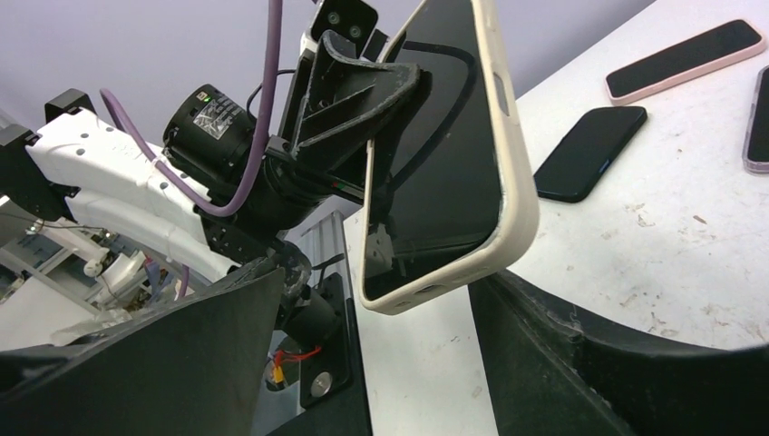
Q1. how far ahead of the gripper tips is the dark phone case at (x=569, y=141) along its axis
Reply in plain English.
A1. Still 0.302 meters.

Q2. To grab the dark phone case at (x=569, y=141), do I steer left or right? Reply in plain English.
A2. Right, as far as I can tell.

Q3. Which side would I find the black phone at (x=756, y=165) on relative to my fingers, left or right? Reply in plain English.
A3. Right, I think.

Q4. Looking down the gripper's axis, how far ahead of the tips is the black phone at (x=756, y=165)? Reply in plain English.
A4. Still 0.159 meters.

